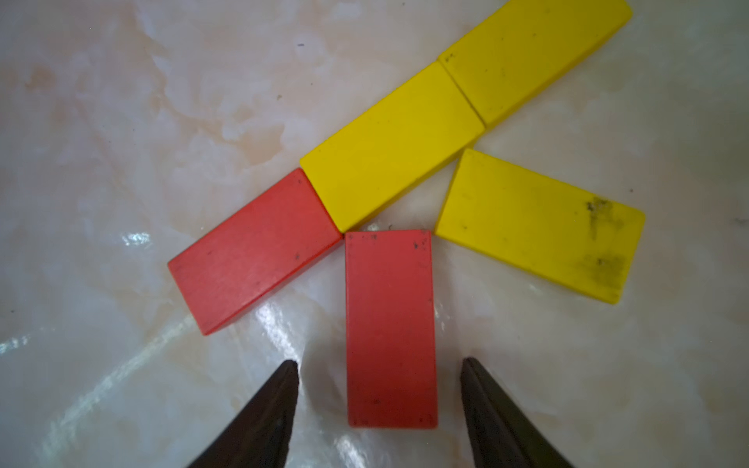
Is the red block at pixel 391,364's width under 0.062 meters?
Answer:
Yes
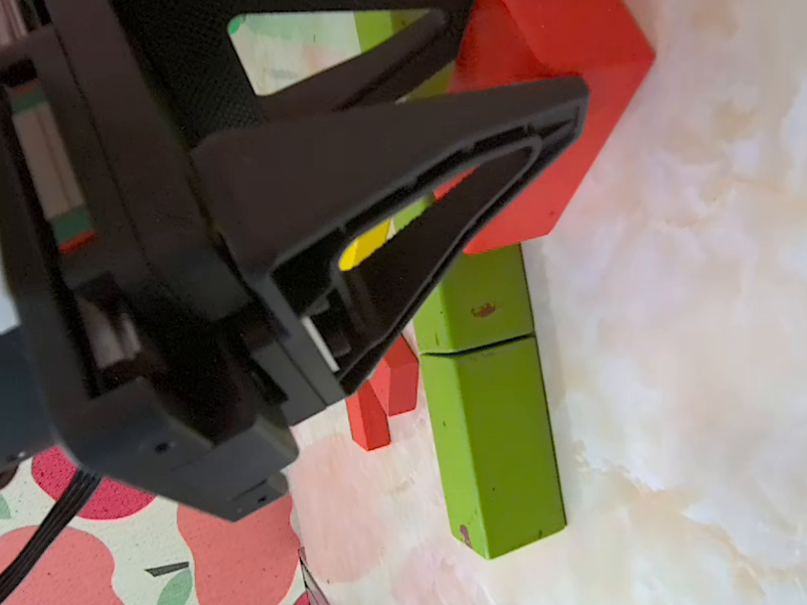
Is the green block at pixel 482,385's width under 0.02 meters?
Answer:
No
